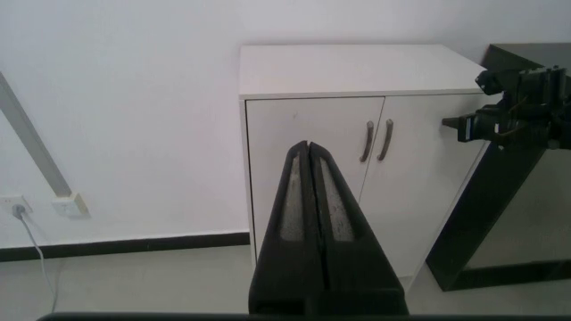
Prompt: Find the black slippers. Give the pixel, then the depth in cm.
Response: no black slippers in view

Prompt: what depth is the cabinet seen at (x=357, y=72) at
Report lengths in cm. Number only.
Response: 53.8

